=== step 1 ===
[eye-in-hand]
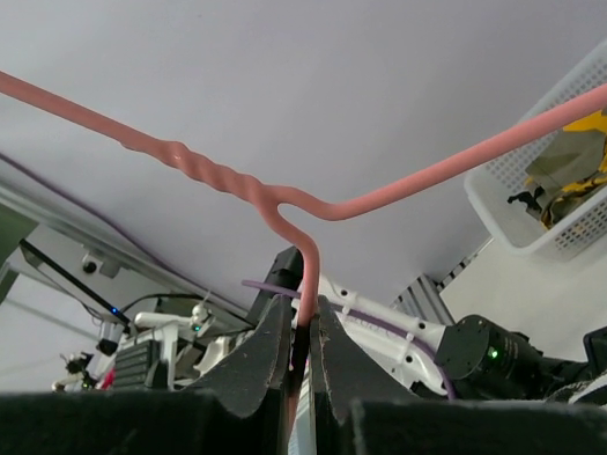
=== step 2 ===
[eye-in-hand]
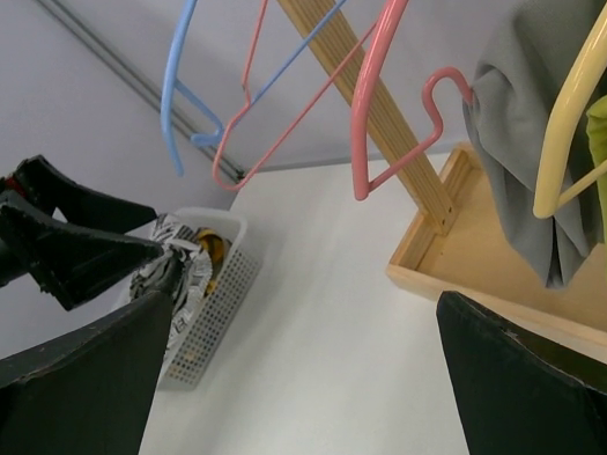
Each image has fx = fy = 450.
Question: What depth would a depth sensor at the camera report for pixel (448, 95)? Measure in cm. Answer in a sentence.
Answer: I'd estimate 69.7 centimetres.

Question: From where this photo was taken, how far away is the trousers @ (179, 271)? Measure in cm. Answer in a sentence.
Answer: That's 72.9 centimetres.

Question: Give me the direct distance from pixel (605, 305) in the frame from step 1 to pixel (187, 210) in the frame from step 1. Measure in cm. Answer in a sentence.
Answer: The distance is about 69.6 centimetres.

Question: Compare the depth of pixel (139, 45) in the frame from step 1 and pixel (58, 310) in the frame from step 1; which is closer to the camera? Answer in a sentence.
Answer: Pixel (139, 45) in the frame from step 1 is the nearer one.

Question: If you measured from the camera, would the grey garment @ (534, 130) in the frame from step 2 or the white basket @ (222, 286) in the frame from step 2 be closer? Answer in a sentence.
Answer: That's the grey garment.

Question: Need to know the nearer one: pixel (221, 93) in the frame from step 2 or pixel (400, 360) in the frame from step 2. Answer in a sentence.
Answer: Pixel (400, 360) in the frame from step 2 is closer to the camera.

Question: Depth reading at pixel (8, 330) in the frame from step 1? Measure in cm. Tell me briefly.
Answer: Maybe 359.3 centimetres.

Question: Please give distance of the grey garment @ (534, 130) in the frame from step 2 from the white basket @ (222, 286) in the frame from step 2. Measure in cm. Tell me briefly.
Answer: Around 62.9 centimetres.

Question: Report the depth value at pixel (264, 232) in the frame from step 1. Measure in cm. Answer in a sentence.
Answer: It's about 89.6 centimetres away.

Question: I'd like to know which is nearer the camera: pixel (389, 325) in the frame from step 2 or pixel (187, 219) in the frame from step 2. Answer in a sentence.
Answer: Pixel (389, 325) in the frame from step 2 is the nearer one.

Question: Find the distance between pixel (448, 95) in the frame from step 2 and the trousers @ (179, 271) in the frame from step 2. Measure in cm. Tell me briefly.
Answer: roughly 50.4 centimetres

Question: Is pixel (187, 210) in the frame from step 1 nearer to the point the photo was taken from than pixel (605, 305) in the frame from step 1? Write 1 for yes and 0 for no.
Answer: 0

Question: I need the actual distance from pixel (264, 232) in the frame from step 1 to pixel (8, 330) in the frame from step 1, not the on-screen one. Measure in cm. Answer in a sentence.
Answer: They're about 361.0 centimetres apart.

